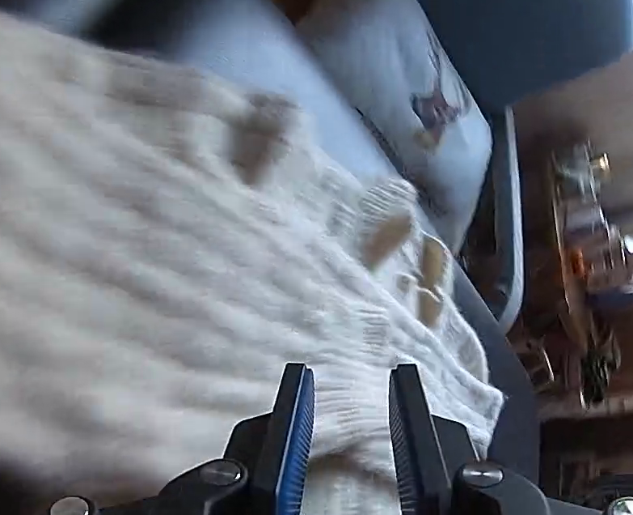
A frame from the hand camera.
the surface at column 551, row 201 camera range	50.5 inches.
spatial distance the surface at column 622, row 101 to the surface at column 418, row 163	36.4 inches.
farther target (the surface at column 206, row 51, the surface at column 433, row 136)	The surface at column 433, row 136.
the surface at column 571, row 359 camera range	67.2 inches.
